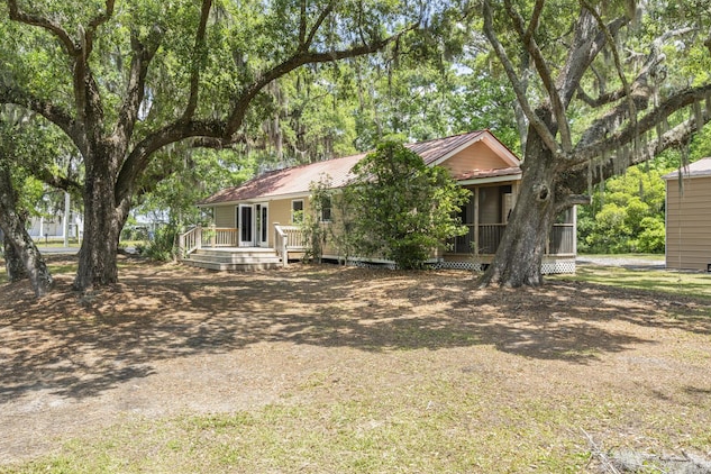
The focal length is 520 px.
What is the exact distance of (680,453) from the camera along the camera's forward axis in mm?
3587

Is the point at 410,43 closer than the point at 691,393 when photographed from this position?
No

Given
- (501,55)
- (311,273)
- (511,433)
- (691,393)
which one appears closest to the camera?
(511,433)

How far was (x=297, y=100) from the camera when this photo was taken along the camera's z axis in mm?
25051

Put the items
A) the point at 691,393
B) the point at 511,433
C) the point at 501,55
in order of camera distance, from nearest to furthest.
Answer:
the point at 511,433 → the point at 691,393 → the point at 501,55

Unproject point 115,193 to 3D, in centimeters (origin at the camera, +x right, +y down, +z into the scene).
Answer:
(-525, -94, 1132)

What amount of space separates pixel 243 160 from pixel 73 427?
104ft

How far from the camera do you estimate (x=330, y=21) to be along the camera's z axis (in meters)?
10.9

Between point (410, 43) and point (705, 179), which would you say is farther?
point (705, 179)

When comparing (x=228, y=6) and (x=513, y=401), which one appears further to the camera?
(x=228, y=6)

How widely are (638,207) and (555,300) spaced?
20042mm

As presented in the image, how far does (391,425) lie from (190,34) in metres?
9.00

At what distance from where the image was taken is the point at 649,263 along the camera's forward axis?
20918 mm

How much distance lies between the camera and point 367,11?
1127 cm

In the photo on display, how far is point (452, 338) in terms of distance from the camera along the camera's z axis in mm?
7254

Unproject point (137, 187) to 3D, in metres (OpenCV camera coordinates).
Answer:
(-8.12, -1.86, 19.34)

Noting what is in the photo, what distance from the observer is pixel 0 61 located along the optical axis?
1029 cm

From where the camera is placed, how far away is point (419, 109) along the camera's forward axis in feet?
114

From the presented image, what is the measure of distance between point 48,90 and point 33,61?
1446 mm

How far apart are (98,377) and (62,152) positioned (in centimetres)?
1741

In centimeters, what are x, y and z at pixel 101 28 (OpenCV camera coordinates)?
(-524, -430, 1070)

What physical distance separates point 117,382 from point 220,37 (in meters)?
7.75

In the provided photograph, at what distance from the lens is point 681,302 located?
9.89 metres
